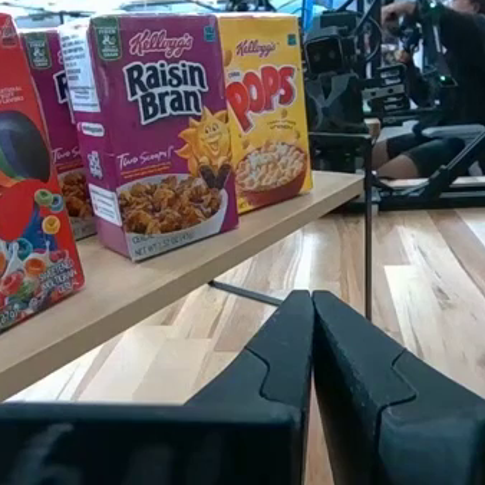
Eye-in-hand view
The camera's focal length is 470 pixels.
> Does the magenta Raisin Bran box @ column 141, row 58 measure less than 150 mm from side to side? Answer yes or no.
Yes
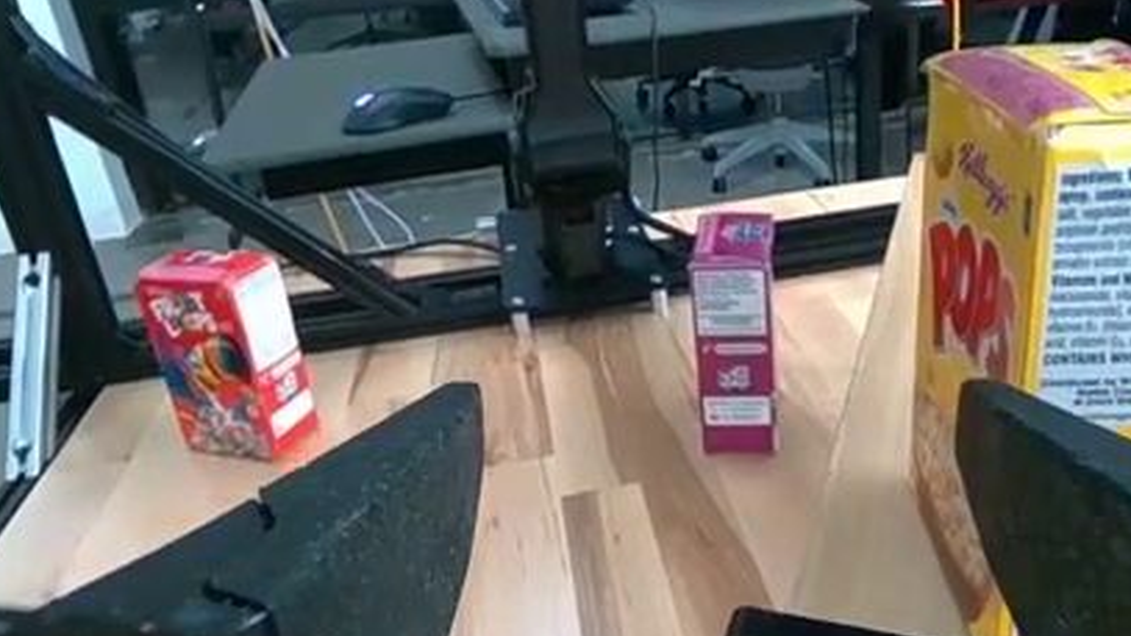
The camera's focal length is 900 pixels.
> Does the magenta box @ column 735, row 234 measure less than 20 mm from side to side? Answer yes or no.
No
